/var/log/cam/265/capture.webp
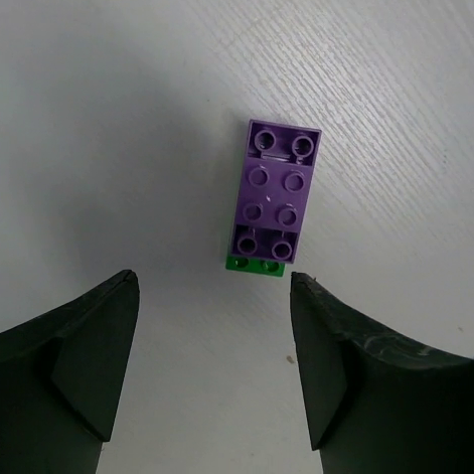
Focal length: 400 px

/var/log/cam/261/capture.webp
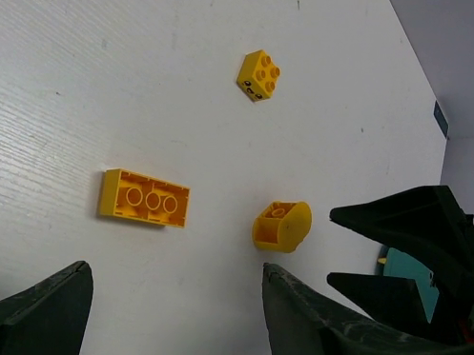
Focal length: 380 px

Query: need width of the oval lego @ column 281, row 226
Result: 6.3 centimeters
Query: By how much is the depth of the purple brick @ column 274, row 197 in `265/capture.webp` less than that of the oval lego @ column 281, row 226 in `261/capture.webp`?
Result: 18.0 centimeters
